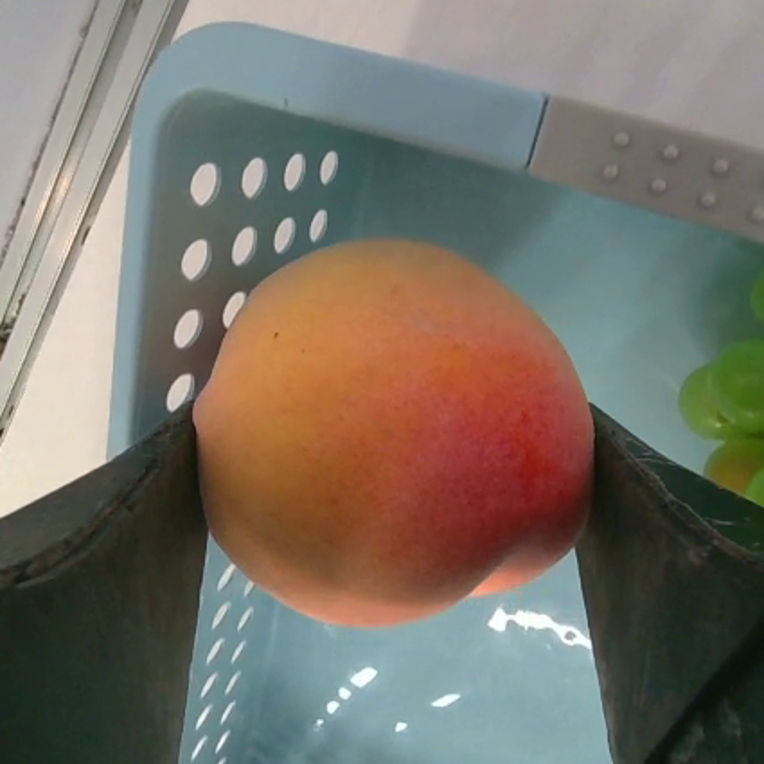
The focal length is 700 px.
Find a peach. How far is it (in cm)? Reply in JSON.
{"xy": [394, 421], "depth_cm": 10.3}
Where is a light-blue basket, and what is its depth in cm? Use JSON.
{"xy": [283, 144], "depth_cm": 15.0}
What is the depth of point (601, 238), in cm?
17.1
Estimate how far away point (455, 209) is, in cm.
18.2
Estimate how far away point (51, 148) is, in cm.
27.3
